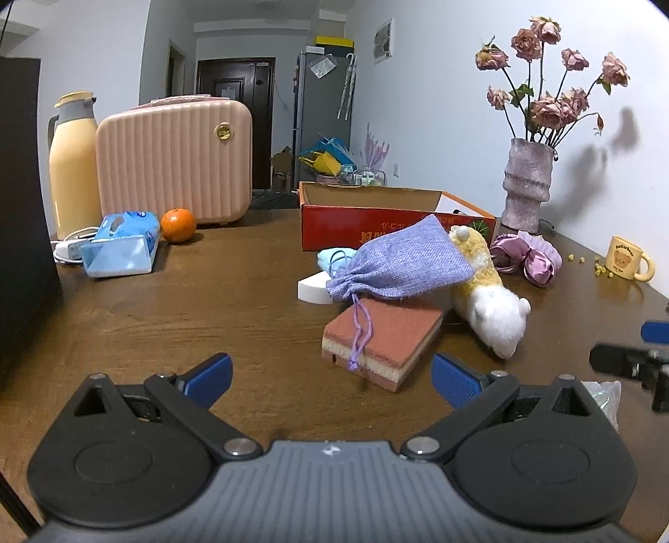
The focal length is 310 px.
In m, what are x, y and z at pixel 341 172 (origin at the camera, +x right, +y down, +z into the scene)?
(0.068, -0.866, 2.441)

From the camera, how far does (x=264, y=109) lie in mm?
4165

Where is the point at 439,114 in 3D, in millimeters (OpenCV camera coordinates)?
(560, -867, 1422)

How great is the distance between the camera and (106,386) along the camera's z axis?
0.074 m

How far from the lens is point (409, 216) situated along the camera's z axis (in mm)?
458

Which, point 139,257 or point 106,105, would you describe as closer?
point 139,257

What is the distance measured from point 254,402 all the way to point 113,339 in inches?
6.47

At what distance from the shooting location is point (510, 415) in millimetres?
82

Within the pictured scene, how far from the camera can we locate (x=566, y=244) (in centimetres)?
65.6

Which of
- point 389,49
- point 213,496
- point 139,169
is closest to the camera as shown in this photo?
point 213,496

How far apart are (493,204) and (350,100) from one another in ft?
7.521

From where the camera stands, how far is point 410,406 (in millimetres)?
212

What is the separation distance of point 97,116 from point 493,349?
121.66 inches

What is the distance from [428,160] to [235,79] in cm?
378.3

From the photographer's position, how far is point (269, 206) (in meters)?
1.323

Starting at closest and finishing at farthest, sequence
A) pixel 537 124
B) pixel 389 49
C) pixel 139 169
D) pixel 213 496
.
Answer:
pixel 213 496 < pixel 139 169 < pixel 537 124 < pixel 389 49

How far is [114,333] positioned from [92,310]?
6.9cm

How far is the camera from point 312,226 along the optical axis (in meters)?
0.451

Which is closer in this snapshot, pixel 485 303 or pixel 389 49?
pixel 485 303

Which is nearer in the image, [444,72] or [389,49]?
[444,72]

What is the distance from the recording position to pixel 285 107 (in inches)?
166.32

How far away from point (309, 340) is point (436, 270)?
0.420ft

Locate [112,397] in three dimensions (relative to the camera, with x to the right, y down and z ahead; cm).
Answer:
(-6.5, 3.5, 7.0)
